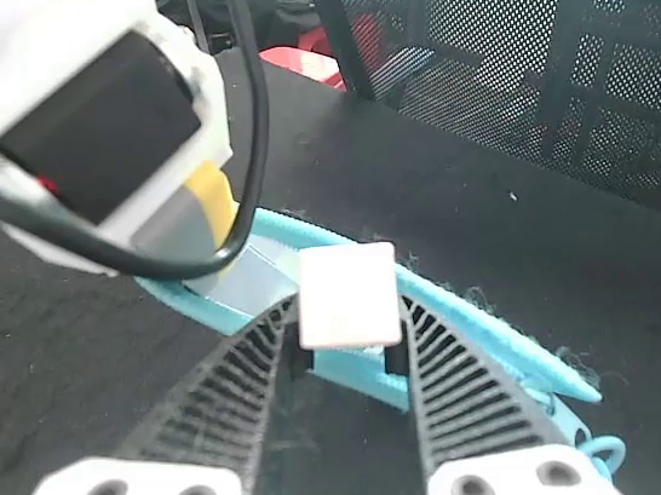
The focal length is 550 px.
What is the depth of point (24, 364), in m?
0.328
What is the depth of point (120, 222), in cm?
11.5
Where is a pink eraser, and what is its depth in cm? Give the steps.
Pixel: (349, 292)
Edges: (347, 244), (350, 347)
Size in pixels = sqrt((350 - 347)^2 + (347 - 244)^2) = 103 px
Physical size: about 2.1 cm
Depth = focal length * physical size / size in pixels = 550 * 2.1 / 103 = 11.2 cm
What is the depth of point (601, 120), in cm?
45.9
